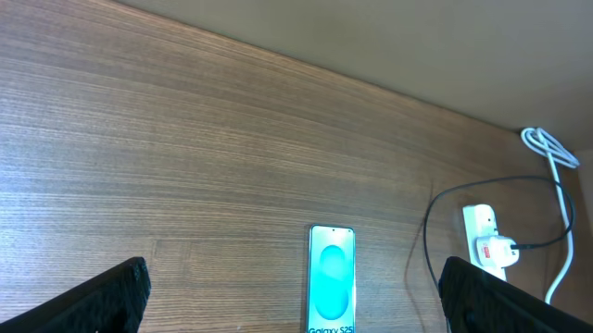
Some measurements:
Relative to the camera, the spot at pixel [169, 67] sits at a depth of 38.3cm.
The spot at pixel [136, 87] has a depth from the camera of 36.1cm.
The camera depth at the spot at pixel [525, 241] is 60.1cm.
Depth-wise, the spot at pixel [444, 196] exceeds the spot at pixel [82, 162] by 21.5cm.
Going straight from the spot at pixel [82, 162] to the spot at pixel [525, 241] covers 76.5cm.
Judging by eye, the spot at pixel [88, 174] is 31.9cm from the camera.
distance from the spot at pixel [169, 67] to the spot at pixel [136, 87] is roughly 4.9cm
